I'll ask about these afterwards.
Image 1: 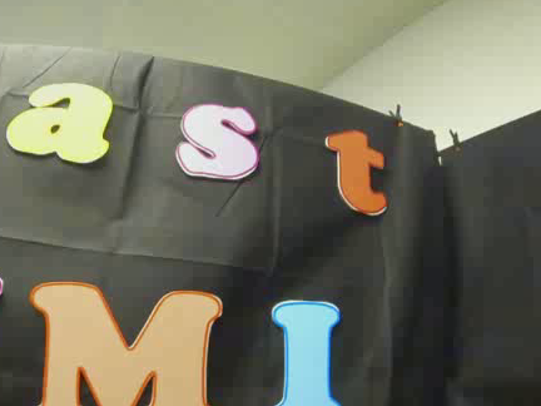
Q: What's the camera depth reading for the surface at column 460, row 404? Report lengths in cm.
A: Approximately 64.2cm
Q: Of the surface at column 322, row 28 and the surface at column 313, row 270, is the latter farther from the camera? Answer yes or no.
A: No
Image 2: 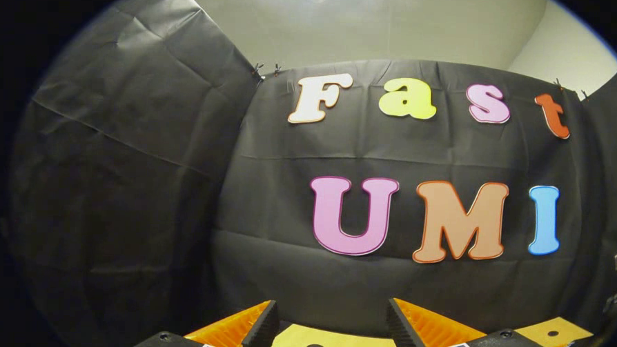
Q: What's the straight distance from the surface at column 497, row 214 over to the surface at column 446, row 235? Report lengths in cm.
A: Approximately 20.0cm
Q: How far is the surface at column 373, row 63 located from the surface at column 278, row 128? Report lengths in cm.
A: Approximately 57.8cm
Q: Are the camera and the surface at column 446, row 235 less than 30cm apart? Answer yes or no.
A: No
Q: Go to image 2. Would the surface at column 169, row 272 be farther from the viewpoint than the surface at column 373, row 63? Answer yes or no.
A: No
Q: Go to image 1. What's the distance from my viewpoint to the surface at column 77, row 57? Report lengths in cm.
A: Approximately 86.0cm
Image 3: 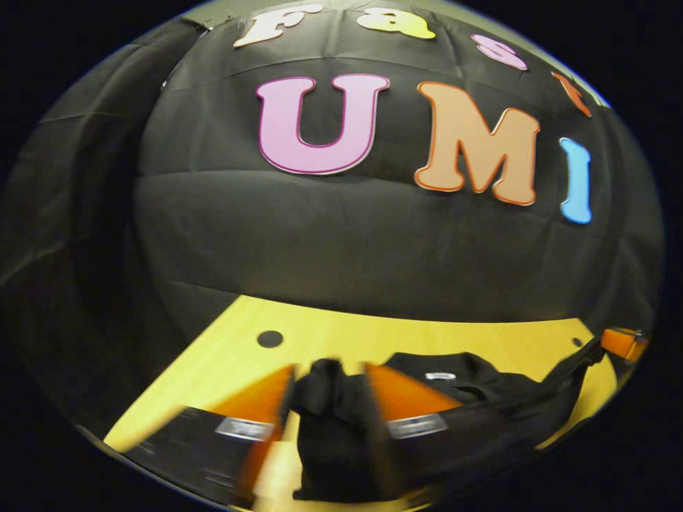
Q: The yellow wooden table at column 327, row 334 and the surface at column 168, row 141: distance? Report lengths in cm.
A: Approximately 68.5cm
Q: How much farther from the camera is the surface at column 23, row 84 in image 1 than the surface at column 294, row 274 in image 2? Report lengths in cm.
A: 11.4cm
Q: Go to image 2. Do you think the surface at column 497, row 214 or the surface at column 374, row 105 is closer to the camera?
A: The surface at column 497, row 214
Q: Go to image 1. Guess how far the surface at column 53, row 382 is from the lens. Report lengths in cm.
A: Approximately 49.1cm
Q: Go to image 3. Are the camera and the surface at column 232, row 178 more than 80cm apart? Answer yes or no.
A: No
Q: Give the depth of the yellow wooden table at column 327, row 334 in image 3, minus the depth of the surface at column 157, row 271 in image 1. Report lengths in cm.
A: -26.2cm
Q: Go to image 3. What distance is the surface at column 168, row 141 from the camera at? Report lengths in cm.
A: Approximately 39.8cm
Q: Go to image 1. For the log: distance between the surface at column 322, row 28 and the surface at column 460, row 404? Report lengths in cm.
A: Approximately 211.3cm
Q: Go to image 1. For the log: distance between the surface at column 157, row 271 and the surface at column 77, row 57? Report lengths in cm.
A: Approximately 66.2cm
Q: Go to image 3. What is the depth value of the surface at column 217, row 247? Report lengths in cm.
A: Approximately 47.2cm
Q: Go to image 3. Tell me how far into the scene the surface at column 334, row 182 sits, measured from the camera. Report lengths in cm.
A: Approximately 42.6cm
